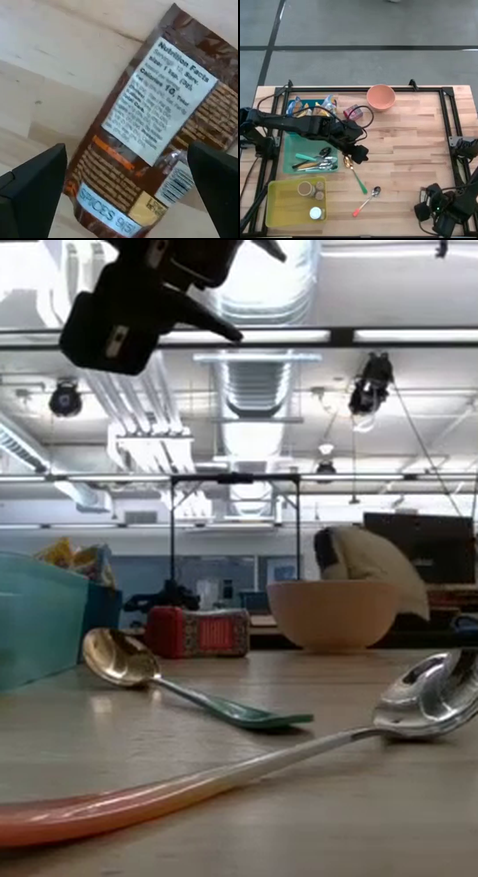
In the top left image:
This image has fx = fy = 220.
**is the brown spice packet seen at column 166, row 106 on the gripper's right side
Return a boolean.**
True

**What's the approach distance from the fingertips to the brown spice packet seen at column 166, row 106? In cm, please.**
2.2 centimetres.

